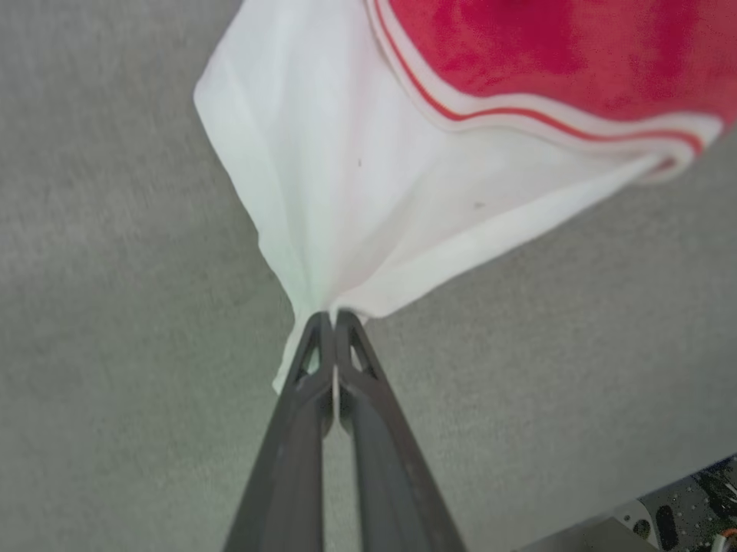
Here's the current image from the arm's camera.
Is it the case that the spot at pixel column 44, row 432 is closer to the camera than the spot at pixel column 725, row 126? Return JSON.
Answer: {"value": true}
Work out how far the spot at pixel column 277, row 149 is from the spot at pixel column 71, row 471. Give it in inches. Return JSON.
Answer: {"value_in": 6.9}
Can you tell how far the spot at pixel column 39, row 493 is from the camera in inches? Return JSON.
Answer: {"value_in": 6.3}
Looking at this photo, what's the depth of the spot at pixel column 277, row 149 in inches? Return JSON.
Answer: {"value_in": 6.0}
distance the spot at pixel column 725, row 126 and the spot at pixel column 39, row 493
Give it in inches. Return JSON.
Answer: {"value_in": 15.4}
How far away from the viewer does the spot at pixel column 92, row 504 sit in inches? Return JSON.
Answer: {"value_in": 6.5}
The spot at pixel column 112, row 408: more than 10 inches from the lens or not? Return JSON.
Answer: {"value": false}
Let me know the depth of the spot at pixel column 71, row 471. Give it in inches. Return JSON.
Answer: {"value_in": 6.4}
